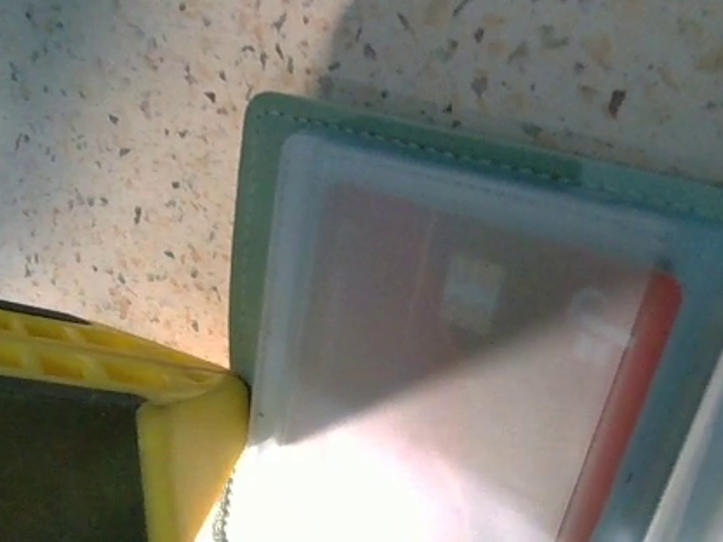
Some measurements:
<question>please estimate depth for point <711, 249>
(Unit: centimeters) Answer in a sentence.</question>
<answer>It's roughly 8.6 cm from the lens.</answer>
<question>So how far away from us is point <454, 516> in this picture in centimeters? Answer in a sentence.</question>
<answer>Its depth is about 10.8 cm.</answer>
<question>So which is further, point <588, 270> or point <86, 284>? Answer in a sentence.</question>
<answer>Point <86, 284> sits farther back.</answer>
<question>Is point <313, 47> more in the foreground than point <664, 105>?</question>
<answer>No</answer>
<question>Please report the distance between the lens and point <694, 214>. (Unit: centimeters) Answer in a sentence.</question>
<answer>It's about 9.1 cm away.</answer>
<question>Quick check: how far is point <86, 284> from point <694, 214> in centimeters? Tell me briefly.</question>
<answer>Approximately 13.9 cm.</answer>
